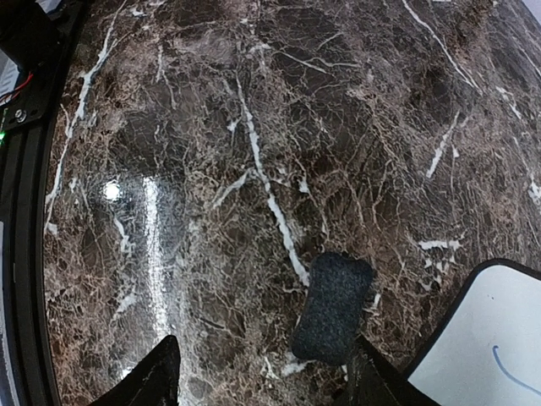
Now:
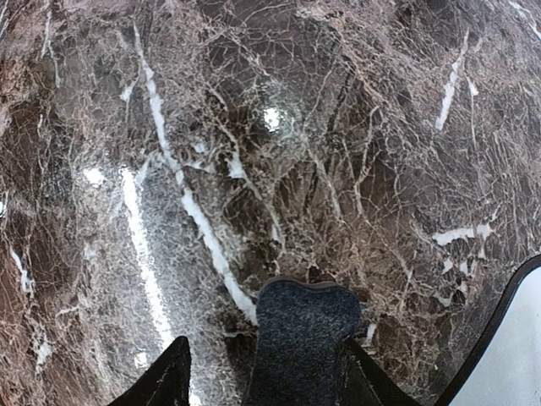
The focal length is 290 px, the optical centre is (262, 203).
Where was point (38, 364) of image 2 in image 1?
[117, 312]
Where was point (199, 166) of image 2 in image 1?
[280, 181]
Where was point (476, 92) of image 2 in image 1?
[457, 155]
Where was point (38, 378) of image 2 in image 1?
[112, 325]
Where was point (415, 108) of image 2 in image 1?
[414, 163]
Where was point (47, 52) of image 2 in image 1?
[162, 79]
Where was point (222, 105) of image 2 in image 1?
[297, 146]
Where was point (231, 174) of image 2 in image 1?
[300, 189]
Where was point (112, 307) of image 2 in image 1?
[204, 266]
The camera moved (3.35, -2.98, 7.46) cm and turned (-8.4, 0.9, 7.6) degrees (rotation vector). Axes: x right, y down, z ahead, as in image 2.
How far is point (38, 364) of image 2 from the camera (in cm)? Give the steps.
Match in image 1: (117, 312)
Lens distortion: too large to triangulate
Estimated depth ≈ 11.6 cm
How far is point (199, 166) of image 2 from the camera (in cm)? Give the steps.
Match in image 1: (280, 181)
Lens distortion: small
Corrected for the turn = (280, 181) rotated by (8.4, -0.9, -7.6) degrees = (270, 136)
Shift in x = 270 − 199 = 71 px
Pixels from centre = 270 − 262 = 8 px
Depth = (focal length × move right − pixels from centre × move ahead) ÷ shift = (290 × 3.35 − 8 × 7.46) ÷ 71 = (971.5 − 59.68) ÷ 71 = 911.82 ÷ 71 = 12.8 cm
